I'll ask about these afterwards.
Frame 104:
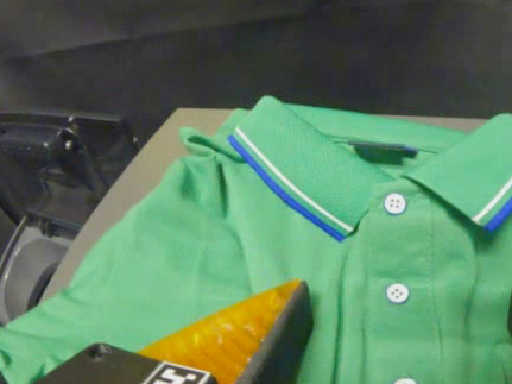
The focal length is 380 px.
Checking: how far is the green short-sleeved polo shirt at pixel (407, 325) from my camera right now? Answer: approximately 0.125 m
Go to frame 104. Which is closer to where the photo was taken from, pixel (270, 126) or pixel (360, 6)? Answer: pixel (270, 126)
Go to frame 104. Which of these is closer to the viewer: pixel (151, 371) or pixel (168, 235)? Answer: pixel (151, 371)
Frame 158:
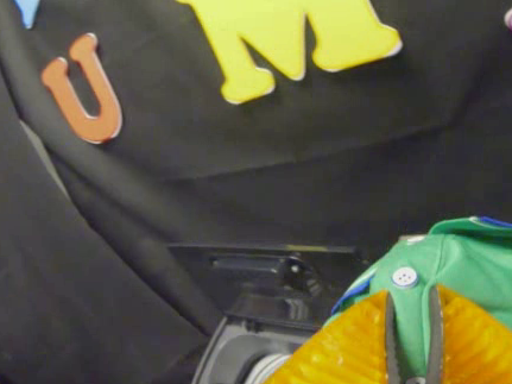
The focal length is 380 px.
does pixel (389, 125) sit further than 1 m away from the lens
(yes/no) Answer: no
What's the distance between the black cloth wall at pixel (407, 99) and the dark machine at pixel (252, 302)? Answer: approximately 0.469 m
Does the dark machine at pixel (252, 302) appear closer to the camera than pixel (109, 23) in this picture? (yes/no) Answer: yes
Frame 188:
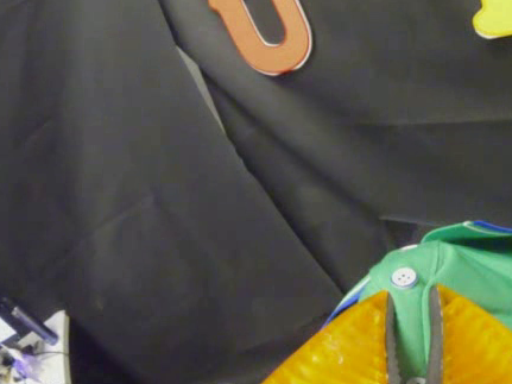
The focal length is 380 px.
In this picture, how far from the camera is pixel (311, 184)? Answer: approximately 1.133 m
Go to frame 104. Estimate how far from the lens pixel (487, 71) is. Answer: approximately 0.507 m
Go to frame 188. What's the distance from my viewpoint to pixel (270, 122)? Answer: approximately 1.006 m
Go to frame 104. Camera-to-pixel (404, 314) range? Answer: approximately 0.128 m
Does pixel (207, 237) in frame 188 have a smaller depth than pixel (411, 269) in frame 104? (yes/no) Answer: no
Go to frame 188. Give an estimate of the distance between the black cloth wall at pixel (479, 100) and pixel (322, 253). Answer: approximately 0.848 m
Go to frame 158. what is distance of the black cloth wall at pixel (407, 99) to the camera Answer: approximately 0.584 m
